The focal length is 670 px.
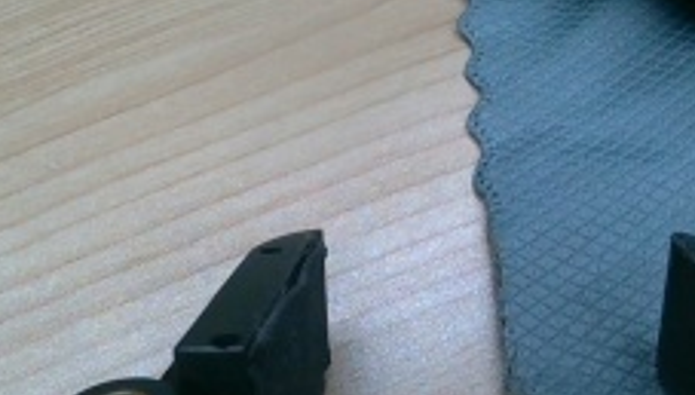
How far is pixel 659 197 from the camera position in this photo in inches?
4.68

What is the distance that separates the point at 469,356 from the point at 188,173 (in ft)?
0.212

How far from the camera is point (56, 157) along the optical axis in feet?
0.454

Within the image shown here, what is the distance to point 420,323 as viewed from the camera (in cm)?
11.0

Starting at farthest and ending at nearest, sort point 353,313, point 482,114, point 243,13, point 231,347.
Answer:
point 243,13, point 482,114, point 353,313, point 231,347

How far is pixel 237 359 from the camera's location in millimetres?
66

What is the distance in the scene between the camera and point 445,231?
12.0cm

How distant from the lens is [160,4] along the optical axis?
0.533 feet

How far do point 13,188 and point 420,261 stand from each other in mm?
79

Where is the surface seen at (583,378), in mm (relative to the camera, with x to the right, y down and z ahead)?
(38, 29, 101)

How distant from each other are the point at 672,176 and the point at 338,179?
64 mm

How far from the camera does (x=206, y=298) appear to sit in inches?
4.59

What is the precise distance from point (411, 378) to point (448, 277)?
1.9 cm

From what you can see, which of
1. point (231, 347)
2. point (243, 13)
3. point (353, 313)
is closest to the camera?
point (231, 347)

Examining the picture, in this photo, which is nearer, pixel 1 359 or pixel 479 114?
pixel 1 359

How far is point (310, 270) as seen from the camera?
8.7cm

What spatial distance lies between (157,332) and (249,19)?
0.250ft

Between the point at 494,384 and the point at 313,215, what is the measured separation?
0.045 meters

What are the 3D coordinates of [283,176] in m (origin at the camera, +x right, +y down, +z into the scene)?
(-0.012, -0.004, 0.130)

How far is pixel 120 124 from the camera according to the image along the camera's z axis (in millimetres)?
142

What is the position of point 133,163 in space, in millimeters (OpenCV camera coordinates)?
(-41, -6, 136)

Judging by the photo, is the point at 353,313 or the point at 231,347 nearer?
the point at 231,347

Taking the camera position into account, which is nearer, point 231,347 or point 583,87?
point 231,347
